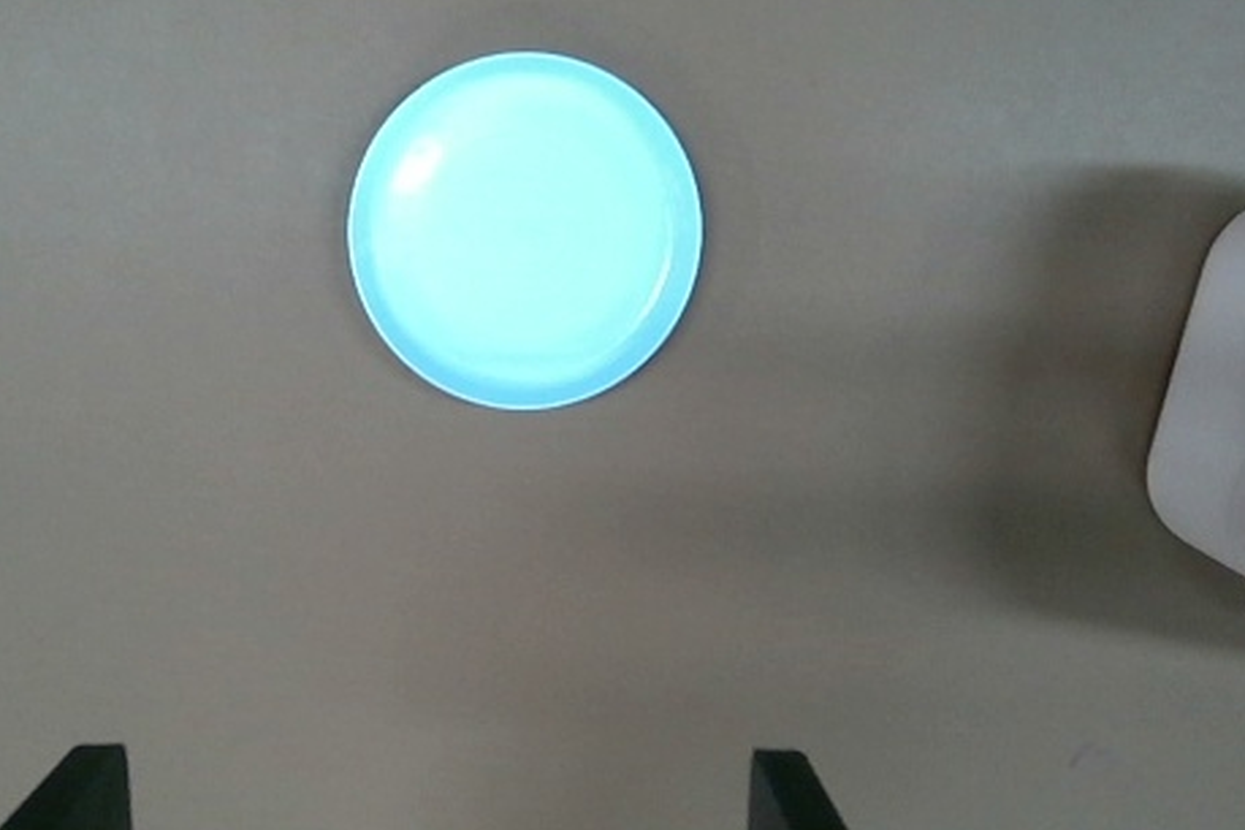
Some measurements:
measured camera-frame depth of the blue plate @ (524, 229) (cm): 56.8
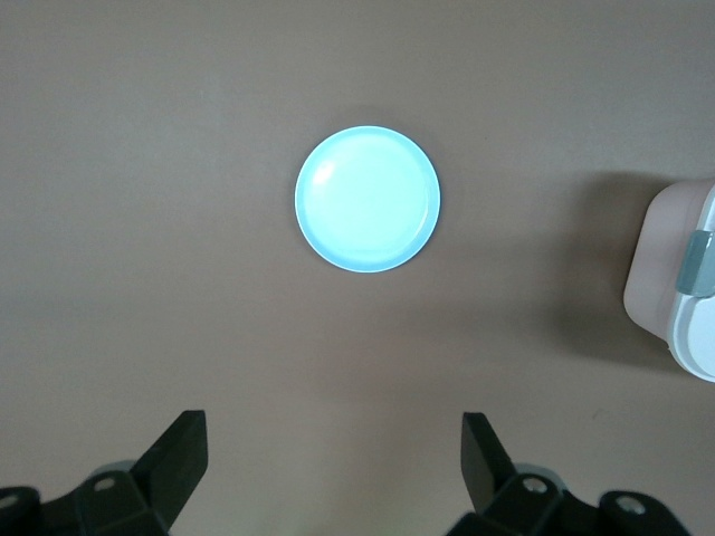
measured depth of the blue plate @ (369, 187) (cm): 56.7
